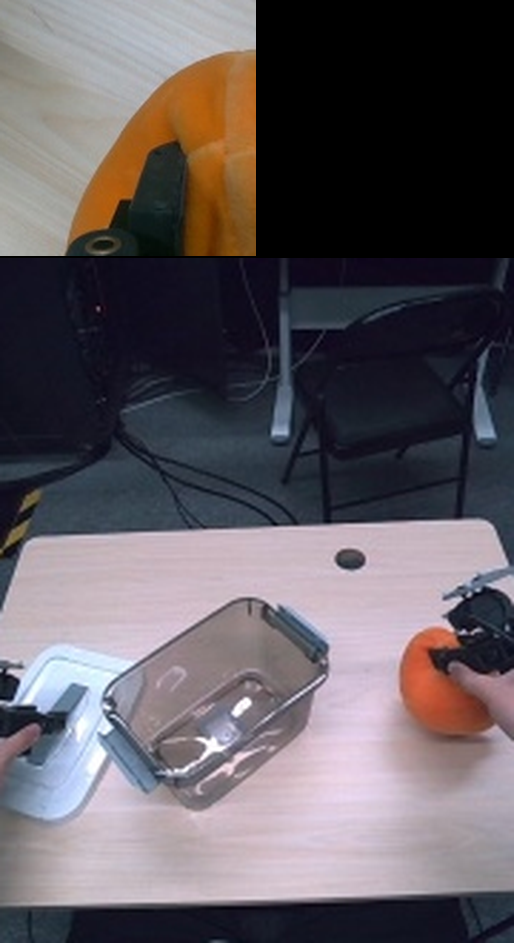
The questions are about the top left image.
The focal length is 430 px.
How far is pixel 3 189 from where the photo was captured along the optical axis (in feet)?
0.830

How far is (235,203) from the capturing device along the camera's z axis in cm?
8.4

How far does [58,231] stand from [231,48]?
15.0 centimetres

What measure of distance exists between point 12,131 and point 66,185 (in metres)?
0.046

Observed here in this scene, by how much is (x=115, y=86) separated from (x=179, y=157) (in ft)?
0.582

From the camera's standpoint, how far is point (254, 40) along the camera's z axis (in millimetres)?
269

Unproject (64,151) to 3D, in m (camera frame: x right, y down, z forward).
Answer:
(-0.035, 0.014, 0.257)

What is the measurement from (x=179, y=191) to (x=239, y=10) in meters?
0.225

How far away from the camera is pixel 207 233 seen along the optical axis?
8.8 cm

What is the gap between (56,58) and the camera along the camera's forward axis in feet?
0.913

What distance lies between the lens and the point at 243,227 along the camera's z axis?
83mm

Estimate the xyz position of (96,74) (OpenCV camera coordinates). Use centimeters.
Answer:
(-1.8, -3.2, 27.2)

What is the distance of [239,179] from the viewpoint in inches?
3.28

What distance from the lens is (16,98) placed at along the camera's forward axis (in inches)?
10.70

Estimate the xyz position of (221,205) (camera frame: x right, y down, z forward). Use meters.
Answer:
(0.019, 0.016, 0.086)

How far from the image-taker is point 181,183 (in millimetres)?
84

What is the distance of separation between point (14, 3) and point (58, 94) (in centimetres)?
7.2
